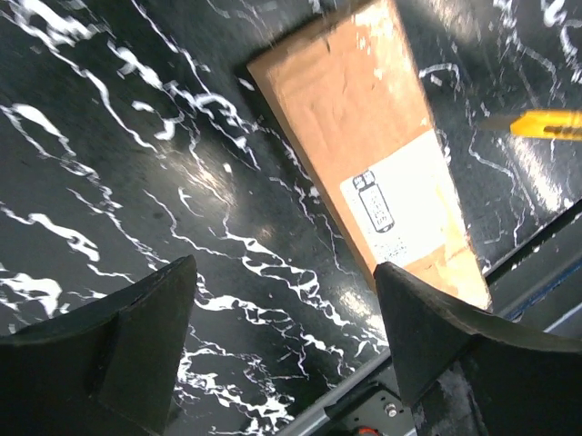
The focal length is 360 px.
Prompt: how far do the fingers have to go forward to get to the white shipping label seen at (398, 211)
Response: Approx. 6.4 cm

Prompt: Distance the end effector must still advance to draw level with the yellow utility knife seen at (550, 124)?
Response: Approx. 9.9 cm

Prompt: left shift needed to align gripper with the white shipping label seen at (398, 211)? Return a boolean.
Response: False

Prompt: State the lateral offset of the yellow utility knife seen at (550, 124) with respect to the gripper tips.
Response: Right: 15.5 cm

